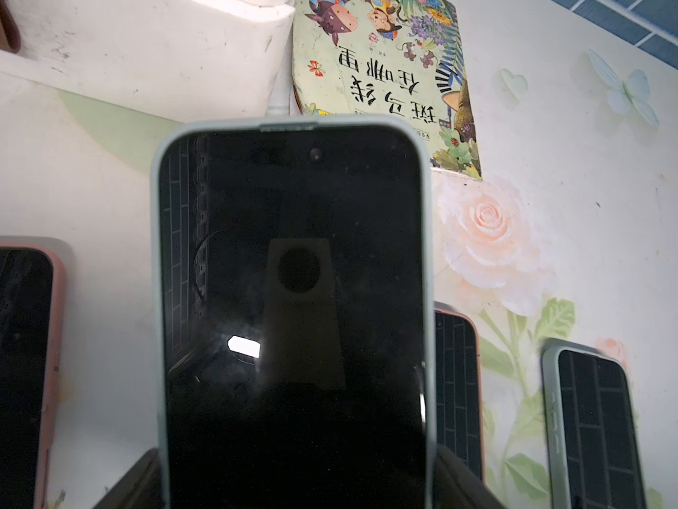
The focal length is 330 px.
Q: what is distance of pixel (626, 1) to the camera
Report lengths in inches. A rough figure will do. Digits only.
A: 19
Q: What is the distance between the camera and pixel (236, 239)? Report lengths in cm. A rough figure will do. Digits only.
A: 8
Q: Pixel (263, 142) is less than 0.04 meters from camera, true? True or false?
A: False
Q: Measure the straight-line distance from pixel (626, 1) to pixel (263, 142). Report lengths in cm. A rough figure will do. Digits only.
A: 62
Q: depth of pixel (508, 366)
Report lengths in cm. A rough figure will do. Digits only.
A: 25
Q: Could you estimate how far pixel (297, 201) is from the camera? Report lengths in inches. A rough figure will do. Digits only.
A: 3
